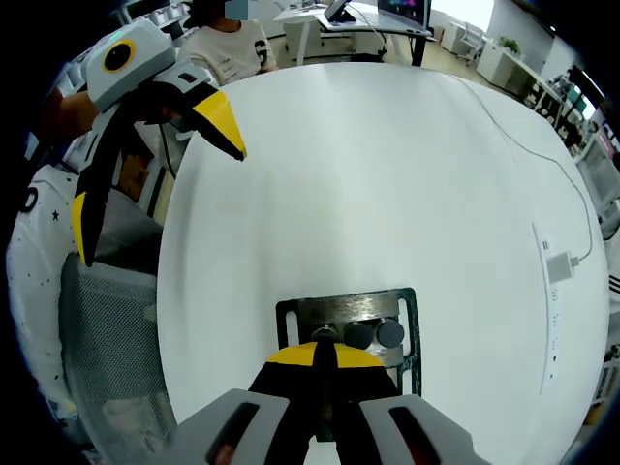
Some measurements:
Prompt: In terms of distance from the camera, by what margin does the spot at pixel x=148, y=281 exceed the spot at pixel x=340, y=311? Measure in inches. Digits only.
Response: 2.6

Prompt: In terms of distance from the camera, by what margin does the spot at pixel x=301, y=241 exceed the spot at pixel x=274, y=416? Measure in inches. Digits only.
Response: 6.8

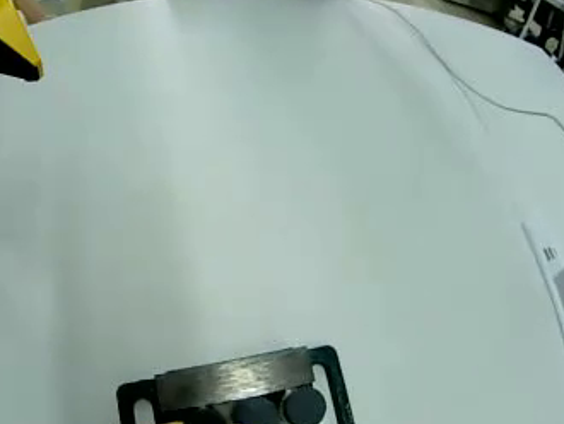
Prompt: In terms of distance from the camera, by what margin does the spot at pixel x=264, y=315 exceed the spot at pixel x=11, y=26? Measure in inches. Digits only.
Response: 5.4

